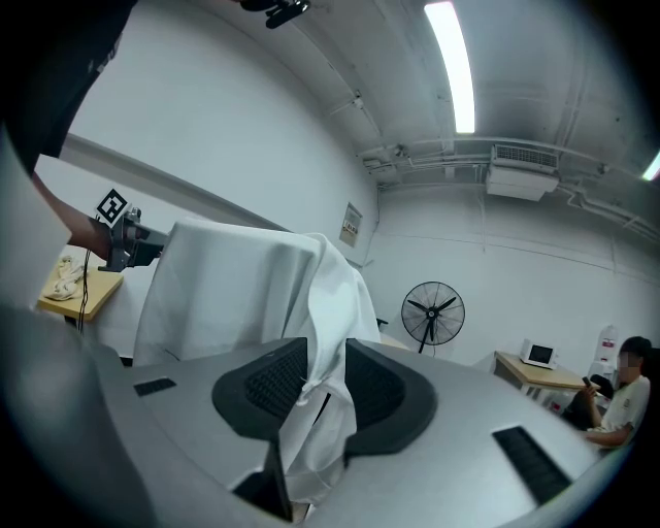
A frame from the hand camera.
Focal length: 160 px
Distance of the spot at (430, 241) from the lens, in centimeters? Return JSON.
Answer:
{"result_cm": 214.1}
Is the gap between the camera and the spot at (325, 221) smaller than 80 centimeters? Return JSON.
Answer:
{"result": false}
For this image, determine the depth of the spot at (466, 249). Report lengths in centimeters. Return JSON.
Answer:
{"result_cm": 179.9}
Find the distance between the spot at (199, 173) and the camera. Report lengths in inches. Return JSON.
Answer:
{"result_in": 31.9}
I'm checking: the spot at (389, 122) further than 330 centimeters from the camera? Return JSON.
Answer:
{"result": false}
